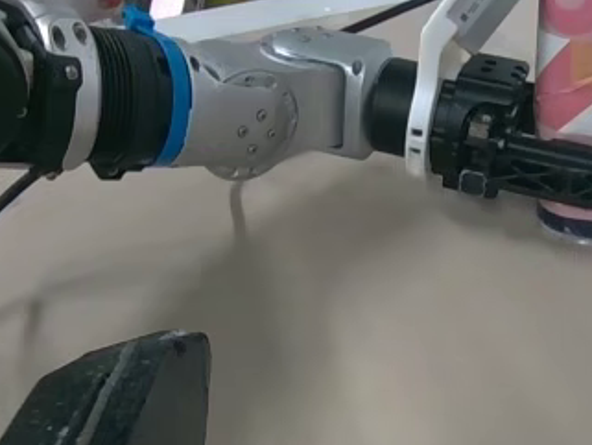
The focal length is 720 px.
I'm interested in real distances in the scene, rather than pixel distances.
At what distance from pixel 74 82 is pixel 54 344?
0.111 m

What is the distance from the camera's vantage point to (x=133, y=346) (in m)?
0.079

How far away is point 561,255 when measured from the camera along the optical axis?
323 millimetres

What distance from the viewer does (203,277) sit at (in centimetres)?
34.7

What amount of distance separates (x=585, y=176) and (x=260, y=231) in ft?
0.540

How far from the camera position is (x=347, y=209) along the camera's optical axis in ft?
1.262

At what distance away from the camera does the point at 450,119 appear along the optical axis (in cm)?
32.2

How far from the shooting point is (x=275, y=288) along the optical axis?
0.330 meters

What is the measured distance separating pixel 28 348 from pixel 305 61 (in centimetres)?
17.8

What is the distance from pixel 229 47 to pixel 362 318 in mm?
139

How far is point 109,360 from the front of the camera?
76mm

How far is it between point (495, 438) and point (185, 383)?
0.175 meters

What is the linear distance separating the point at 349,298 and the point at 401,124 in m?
0.088

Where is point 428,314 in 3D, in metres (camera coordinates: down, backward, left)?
(0.039, -0.297, -0.056)

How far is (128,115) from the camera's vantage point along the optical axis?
1.003 feet

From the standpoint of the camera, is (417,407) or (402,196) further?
(402,196)

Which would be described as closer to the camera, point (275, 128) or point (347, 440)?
point (347, 440)

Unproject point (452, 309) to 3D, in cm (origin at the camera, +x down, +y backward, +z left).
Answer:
(3.7, -29.9, -6.7)

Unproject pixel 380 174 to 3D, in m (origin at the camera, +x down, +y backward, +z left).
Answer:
(-0.027, -0.411, -0.049)

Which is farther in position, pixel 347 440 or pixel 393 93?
pixel 393 93

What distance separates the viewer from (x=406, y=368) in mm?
269
